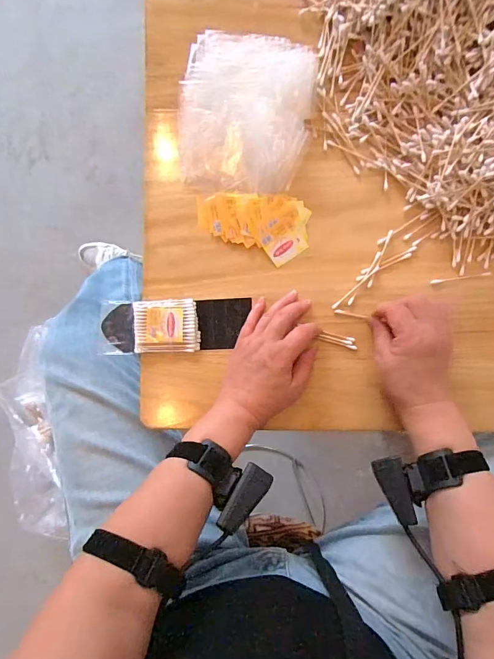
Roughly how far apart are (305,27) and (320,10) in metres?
0.023

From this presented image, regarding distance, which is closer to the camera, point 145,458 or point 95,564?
point 95,564

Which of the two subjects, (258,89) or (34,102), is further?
(34,102)

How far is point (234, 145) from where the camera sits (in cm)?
47.4

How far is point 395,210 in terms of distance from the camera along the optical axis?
1.555ft

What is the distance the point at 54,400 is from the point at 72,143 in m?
0.831

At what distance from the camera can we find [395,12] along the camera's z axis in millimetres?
454

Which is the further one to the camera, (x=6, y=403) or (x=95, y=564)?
(x=6, y=403)

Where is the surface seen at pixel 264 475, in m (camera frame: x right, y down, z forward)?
(0.018, 0.154, 0.377)

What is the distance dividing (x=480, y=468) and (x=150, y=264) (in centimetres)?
43.0

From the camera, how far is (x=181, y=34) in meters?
0.504

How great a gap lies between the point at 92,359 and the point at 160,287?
0.150 metres

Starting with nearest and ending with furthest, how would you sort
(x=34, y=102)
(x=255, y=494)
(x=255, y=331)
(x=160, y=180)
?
(x=255, y=494), (x=255, y=331), (x=160, y=180), (x=34, y=102)

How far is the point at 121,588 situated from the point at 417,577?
0.322 metres

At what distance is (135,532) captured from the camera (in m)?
0.299

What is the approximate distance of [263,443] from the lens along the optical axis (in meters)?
0.947

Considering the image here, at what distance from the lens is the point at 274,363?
0.405 metres

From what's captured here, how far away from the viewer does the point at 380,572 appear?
40.4 centimetres

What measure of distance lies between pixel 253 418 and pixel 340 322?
6.33 inches

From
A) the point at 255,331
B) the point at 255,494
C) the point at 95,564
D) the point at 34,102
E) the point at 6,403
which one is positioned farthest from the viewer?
the point at 34,102

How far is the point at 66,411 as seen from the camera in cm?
48.4

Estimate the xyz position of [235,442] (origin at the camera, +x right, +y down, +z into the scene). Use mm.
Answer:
(-11, 118, 378)

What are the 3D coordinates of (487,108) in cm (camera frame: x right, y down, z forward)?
(26.4, -23.8, 44.1)
